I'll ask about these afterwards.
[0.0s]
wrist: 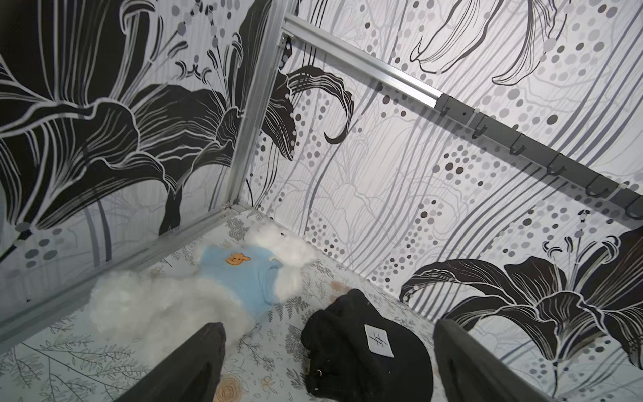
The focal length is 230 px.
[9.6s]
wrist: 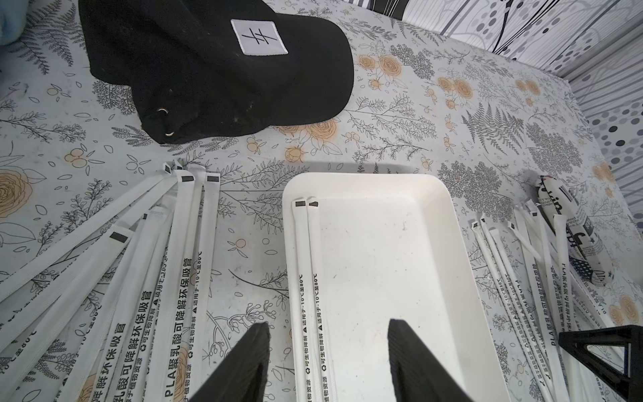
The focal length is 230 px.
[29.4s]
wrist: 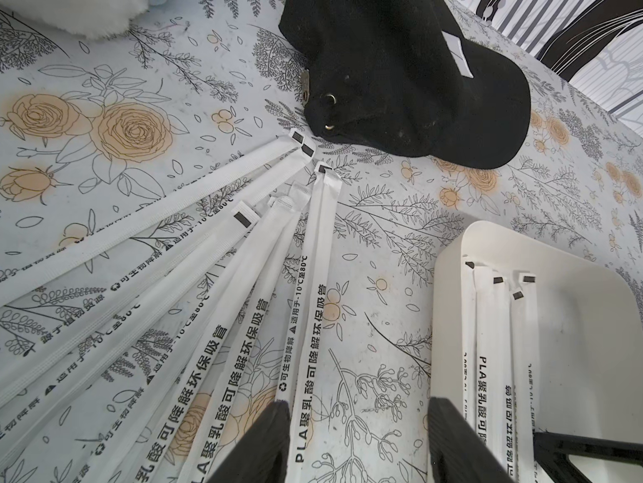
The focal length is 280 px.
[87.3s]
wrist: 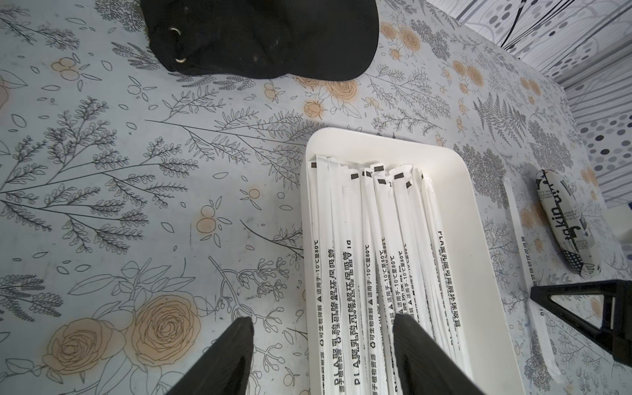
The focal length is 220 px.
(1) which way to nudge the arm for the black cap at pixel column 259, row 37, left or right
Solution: It's left for the black cap at pixel column 259, row 37.
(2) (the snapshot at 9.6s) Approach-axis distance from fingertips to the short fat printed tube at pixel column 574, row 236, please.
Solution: I'd say 202 mm.
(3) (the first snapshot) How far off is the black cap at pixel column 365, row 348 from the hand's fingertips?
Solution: Around 283 mm, I'd say.
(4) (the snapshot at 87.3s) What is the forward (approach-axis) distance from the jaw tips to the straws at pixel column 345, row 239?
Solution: It's 98 mm.
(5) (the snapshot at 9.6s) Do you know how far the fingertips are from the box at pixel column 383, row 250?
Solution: That's about 160 mm.
